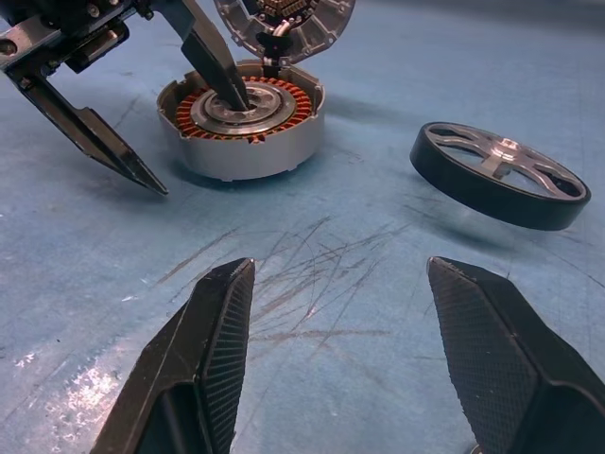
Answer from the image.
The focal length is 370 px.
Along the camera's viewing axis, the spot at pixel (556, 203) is 15.9 centimetres out.
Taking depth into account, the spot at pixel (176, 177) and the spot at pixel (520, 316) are 19.0 centimetres apart.
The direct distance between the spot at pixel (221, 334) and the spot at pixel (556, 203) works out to 15.5 centimetres.
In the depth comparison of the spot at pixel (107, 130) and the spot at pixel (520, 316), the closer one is the spot at pixel (520, 316).
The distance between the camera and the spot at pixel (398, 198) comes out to 20.4 centimetres.
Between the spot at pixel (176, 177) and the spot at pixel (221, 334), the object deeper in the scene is the spot at pixel (176, 177).
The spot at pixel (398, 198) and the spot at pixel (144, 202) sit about 13.8 centimetres from each other.
